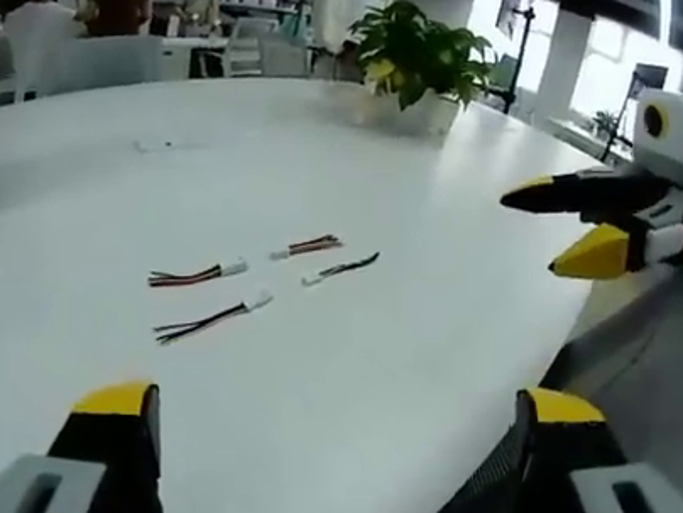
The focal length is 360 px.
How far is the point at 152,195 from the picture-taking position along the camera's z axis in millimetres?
392

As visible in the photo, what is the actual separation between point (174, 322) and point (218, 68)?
285.1 cm

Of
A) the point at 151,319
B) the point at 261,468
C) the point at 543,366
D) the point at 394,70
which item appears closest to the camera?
the point at 261,468

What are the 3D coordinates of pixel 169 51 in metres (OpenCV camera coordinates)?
(-1.437, -1.652, 2.348)

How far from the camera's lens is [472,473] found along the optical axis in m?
0.19

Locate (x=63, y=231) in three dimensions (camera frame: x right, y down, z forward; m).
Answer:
(-0.301, -0.020, 0.300)

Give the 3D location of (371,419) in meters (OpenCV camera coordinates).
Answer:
(0.019, 0.109, 0.222)

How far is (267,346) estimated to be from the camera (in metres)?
0.26

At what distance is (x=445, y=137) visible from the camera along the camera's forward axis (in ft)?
2.85

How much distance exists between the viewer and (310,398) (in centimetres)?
22.8

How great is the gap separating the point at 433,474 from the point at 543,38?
558.9 cm

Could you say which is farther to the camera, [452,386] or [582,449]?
[452,386]

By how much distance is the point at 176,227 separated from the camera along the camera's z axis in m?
0.35

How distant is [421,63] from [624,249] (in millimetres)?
674

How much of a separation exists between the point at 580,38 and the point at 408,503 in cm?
555.3

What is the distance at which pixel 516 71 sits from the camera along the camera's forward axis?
1.94m

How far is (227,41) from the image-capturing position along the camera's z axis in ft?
8.37

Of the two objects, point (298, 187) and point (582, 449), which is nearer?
point (582, 449)

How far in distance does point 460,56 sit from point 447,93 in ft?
0.32

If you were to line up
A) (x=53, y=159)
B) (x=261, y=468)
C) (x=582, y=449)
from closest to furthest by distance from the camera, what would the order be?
(x=582, y=449) → (x=261, y=468) → (x=53, y=159)

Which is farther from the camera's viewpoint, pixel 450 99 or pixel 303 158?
pixel 450 99

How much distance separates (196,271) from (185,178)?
0.644 feet

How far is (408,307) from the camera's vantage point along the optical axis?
1.055 ft
